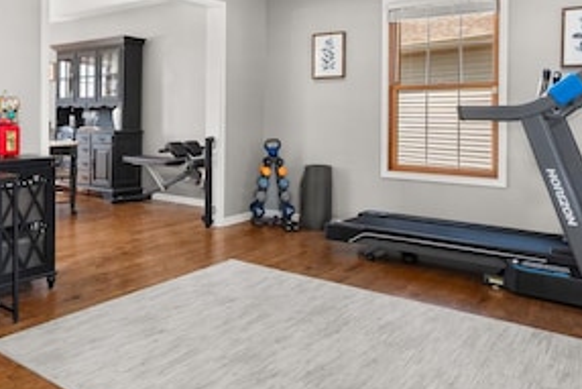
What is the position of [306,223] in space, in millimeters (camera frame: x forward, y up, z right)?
(5751, -256, 112)

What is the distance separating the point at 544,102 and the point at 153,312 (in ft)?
9.17

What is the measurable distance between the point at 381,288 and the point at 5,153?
2.63 meters

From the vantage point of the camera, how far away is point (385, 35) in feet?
17.6

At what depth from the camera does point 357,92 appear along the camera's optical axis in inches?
220

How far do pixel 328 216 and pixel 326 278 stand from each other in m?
1.66

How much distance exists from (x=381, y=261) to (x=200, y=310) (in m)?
1.82

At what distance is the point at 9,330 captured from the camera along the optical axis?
113 inches

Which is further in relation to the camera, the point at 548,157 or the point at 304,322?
the point at 548,157

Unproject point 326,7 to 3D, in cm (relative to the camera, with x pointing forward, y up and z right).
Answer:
(568, 196, 34)

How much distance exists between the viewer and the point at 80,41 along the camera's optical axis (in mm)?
7724

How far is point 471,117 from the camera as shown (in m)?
4.13

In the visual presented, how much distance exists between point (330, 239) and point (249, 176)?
1.64 metres

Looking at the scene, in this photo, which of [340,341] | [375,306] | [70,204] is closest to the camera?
[340,341]

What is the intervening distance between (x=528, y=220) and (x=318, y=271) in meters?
1.87

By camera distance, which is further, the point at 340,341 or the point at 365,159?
the point at 365,159

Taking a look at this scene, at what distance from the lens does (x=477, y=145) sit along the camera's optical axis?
5112 millimetres

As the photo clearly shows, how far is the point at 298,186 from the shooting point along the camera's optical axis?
239 inches

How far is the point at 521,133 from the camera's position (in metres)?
4.81

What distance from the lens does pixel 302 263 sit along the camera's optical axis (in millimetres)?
4463

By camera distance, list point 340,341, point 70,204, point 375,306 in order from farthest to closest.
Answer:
point 70,204 → point 375,306 → point 340,341

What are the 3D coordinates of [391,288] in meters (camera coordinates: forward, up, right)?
(3.98, -0.60, 0.64)

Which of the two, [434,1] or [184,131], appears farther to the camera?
[184,131]
